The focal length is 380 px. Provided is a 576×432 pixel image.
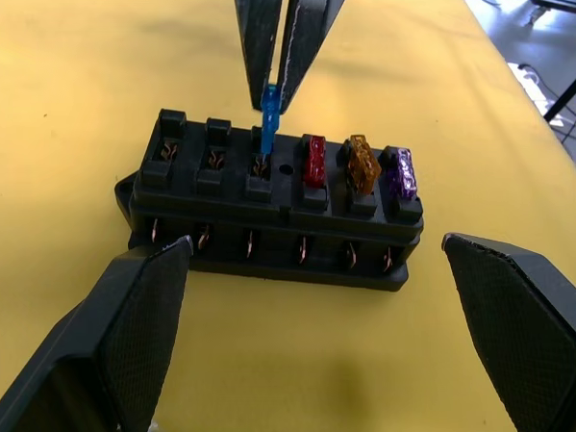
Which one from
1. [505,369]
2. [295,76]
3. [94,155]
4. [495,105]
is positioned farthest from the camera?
[495,105]

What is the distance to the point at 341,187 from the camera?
4.83 inches

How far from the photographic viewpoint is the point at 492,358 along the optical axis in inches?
3.18

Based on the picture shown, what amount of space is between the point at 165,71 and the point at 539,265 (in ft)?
0.578

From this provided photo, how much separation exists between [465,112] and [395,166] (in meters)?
0.114

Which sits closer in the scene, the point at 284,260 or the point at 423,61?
the point at 284,260

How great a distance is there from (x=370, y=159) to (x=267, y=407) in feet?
0.251

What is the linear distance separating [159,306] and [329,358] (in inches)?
2.30

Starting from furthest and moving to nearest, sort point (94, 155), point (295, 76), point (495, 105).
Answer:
point (495, 105)
point (94, 155)
point (295, 76)

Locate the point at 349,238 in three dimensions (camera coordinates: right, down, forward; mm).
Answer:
(19, 7, 118)

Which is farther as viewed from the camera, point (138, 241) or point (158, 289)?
point (138, 241)

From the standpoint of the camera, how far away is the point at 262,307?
0.122 metres

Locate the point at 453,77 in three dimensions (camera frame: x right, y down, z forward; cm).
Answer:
(10.2, -8.6, 23.3)

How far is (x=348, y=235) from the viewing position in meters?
0.118

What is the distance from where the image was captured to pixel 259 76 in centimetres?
10.4

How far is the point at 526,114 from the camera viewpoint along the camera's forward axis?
8.73 inches

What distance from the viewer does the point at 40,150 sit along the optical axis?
5.64 inches

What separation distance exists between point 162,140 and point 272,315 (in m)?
0.066

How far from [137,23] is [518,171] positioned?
0.216m

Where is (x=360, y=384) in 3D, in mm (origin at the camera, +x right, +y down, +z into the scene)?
(21, 49, 111)

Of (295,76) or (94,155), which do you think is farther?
(94,155)

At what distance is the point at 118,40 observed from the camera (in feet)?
0.639

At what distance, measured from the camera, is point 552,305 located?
6.4cm
